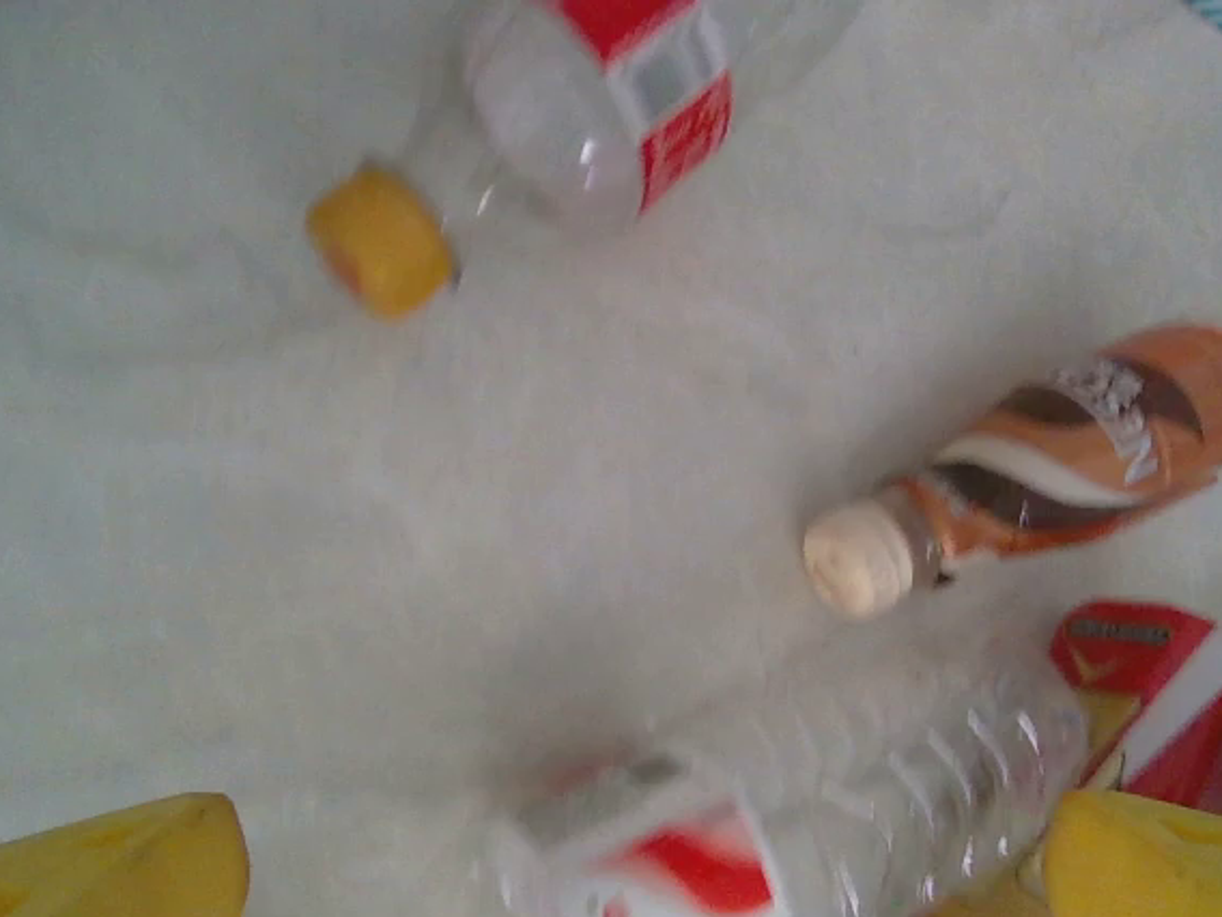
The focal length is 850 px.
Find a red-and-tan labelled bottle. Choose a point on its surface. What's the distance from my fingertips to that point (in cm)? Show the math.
Where the fingertips would meet: pixel (644, 839), depth ≈ 9.3 cm
Red-and-tan labelled bottle: pixel (1130, 429), depth ≈ 24.9 cm
Ahead = object depth − fingertip depth = 24.9 − 9.3 = 15.6 cm
Right of the fingertips ≈ 14.6 cm
Down from the fingertips ≈ -6.2 cm
Distance = √(ahead² + right² + down²) = √(15.6² + 14.6² + (-6.2)²) = 22.2 cm
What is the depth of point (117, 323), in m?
0.190
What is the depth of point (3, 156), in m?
0.181
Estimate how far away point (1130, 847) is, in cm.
7.8
